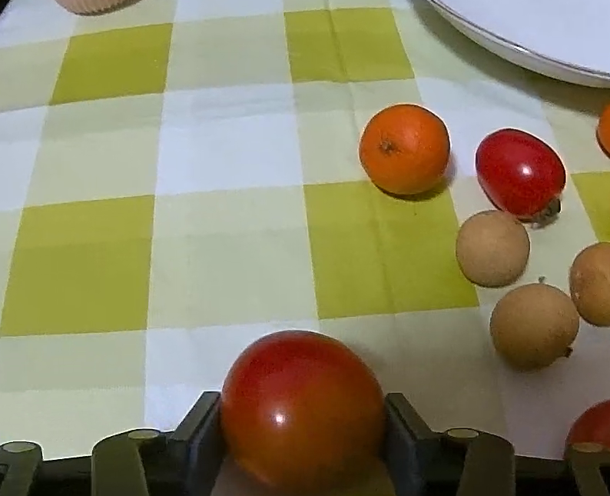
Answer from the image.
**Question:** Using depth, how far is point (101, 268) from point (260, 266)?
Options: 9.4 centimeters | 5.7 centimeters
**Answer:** 5.7 centimeters

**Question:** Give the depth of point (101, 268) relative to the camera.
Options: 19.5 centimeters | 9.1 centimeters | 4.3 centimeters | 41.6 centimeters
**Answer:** 19.5 centimeters

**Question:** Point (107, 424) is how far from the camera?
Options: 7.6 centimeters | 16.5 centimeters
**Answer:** 16.5 centimeters

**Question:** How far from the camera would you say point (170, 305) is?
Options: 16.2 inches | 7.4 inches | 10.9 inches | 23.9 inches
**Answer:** 7.4 inches

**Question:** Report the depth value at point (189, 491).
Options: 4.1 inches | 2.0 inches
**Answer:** 4.1 inches

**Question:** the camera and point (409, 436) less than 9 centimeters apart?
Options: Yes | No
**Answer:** No

